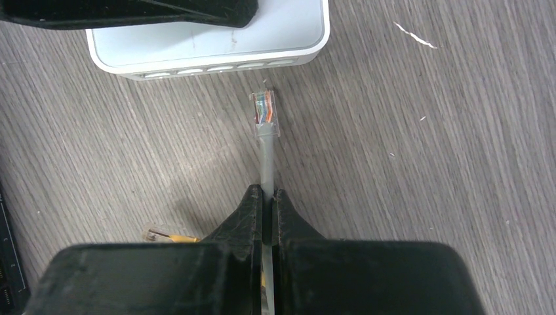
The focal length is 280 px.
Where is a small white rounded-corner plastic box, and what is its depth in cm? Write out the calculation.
Pixel: (174, 49)
Edges: (90, 51), (329, 27)
Size in the image = sqrt((329 - 90)^2 + (51 - 27)^2) = 240 px
Actual size: about 10.2 cm
Distance from the camera = focal length * actual size / size in the image = 280 * 10.2 / 240 = 11.9 cm
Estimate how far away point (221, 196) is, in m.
0.152
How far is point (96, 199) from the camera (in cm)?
15.0
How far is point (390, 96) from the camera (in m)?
0.147
